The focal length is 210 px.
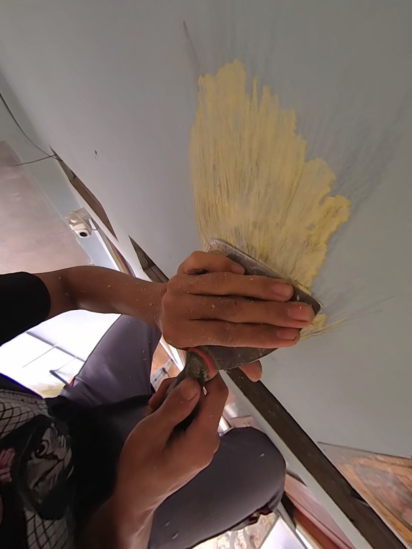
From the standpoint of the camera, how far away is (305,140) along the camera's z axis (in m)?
0.084

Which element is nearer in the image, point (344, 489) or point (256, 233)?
point (256, 233)

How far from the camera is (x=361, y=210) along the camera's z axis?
0.083 m

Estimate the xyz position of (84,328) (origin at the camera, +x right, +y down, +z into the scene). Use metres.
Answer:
(-0.999, 0.446, 1.693)

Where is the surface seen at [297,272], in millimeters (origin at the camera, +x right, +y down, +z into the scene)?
(57, -1, 129)

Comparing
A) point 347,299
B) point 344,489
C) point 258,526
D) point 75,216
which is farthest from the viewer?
point 258,526

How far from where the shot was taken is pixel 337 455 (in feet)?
0.750

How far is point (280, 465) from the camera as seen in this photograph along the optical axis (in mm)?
446

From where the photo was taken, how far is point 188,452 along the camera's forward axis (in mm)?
156

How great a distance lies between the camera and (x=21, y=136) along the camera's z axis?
2.246 ft

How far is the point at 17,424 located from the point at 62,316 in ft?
5.172

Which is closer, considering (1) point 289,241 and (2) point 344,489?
(1) point 289,241

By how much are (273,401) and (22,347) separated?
1.913 meters

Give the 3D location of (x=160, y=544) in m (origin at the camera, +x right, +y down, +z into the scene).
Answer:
(-0.081, 0.478, 0.366)

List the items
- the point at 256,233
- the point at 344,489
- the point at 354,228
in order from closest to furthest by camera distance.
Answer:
the point at 354,228
the point at 256,233
the point at 344,489

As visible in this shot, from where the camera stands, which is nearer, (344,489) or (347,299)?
(347,299)

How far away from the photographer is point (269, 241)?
0.134 meters

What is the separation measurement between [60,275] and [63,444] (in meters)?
0.250

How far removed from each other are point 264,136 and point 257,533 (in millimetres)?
2583

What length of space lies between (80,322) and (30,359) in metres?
0.424

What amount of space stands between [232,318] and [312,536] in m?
1.977

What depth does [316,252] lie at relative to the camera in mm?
110

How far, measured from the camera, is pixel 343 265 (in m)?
0.102
